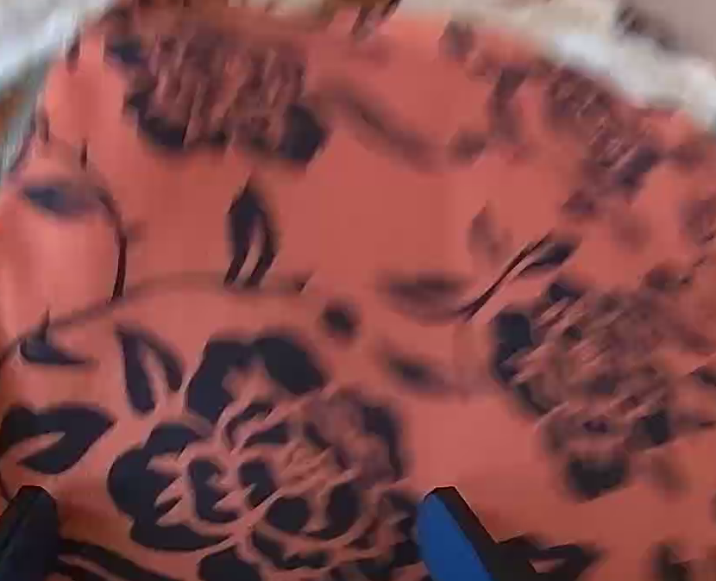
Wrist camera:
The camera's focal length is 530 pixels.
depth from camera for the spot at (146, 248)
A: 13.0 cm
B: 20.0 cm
A
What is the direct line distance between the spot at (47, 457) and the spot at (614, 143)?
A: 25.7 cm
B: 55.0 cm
A
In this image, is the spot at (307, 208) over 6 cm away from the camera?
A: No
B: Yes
B
